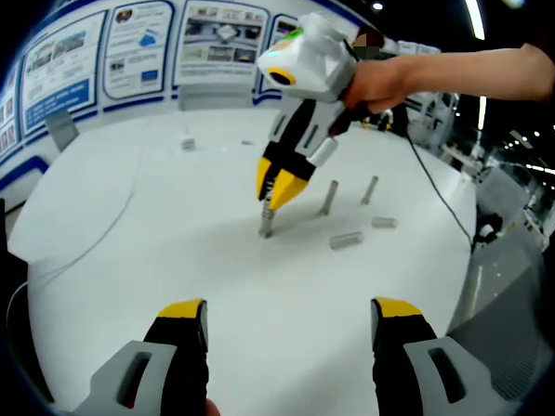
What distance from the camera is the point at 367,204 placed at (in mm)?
368

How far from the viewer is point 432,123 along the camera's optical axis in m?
2.162

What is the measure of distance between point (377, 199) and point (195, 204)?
1.195 feet

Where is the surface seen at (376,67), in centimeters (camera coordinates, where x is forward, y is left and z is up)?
(14.7, -10.2, 14.8)

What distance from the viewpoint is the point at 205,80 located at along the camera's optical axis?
166.0cm

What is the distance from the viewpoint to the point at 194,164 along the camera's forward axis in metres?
0.390

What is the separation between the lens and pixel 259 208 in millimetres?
304

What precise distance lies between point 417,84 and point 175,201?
37.1 centimetres

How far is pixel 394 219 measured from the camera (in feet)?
1.029

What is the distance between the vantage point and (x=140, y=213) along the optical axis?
0.818 ft

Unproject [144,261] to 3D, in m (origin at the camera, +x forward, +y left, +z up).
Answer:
(0.189, 0.158, -0.062)

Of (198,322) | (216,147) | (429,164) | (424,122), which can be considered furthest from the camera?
(424,122)

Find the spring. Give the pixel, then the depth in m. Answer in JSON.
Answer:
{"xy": [266, 220], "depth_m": 0.234}

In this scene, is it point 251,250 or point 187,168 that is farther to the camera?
point 187,168

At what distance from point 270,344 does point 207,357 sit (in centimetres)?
5.9

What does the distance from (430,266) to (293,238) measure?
241mm

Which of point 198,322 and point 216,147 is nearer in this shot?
point 198,322

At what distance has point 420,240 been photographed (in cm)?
29.7
